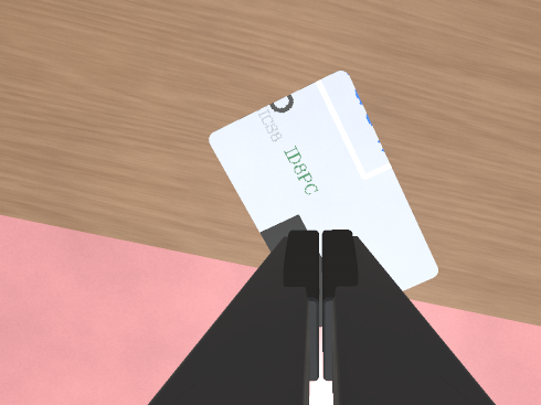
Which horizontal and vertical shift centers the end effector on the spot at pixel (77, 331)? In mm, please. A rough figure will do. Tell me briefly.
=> About 95 millimeters left and 51 millimeters down.
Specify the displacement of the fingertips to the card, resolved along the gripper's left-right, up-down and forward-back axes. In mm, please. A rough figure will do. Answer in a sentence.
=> I'd say 1 millimeter right, 12 millimeters up and 43 millimeters forward.
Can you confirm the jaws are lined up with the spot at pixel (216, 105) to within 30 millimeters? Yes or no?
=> No
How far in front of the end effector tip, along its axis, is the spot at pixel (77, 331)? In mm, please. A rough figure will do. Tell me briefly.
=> About 44 millimeters.
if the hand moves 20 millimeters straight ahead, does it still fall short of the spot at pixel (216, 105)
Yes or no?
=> Yes
